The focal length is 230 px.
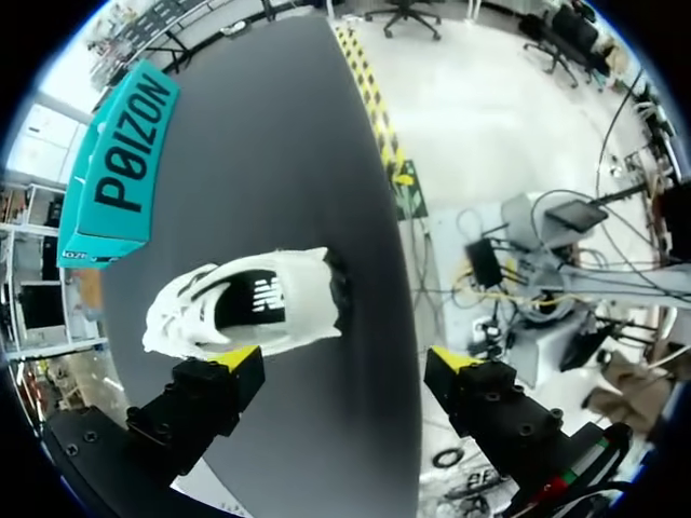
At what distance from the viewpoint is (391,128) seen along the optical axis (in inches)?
39.10

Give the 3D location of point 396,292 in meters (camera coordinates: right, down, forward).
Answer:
(0.051, 0.029, 0.234)

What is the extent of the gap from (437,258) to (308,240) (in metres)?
0.742

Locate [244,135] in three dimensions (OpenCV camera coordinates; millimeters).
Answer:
(-151, -190, 269)

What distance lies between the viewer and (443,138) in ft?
3.138

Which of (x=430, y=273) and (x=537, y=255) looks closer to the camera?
(x=537, y=255)

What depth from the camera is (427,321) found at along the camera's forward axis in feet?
2.935

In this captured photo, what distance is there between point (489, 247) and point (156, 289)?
105.3 centimetres

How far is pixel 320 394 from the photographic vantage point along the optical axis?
9.41 inches

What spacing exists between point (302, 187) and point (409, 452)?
0.370 metres

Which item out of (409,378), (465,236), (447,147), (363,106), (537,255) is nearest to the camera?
(409,378)

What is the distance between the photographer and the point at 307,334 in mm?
156

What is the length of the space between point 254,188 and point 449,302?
2.706 feet

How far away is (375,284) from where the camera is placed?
23.7 centimetres

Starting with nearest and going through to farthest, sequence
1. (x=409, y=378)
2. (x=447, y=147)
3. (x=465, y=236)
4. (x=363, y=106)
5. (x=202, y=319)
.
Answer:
(x=202, y=319) → (x=409, y=378) → (x=363, y=106) → (x=465, y=236) → (x=447, y=147)

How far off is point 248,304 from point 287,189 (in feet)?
0.458

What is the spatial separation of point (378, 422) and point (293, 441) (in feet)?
0.414

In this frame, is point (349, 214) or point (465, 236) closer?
point (349, 214)

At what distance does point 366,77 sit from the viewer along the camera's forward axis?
102.1 cm

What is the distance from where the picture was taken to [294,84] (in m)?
0.264

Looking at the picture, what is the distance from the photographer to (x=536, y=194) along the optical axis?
587mm

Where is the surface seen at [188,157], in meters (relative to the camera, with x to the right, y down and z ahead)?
(-0.270, -0.184, 0.284)

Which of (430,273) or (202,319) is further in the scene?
(430,273)
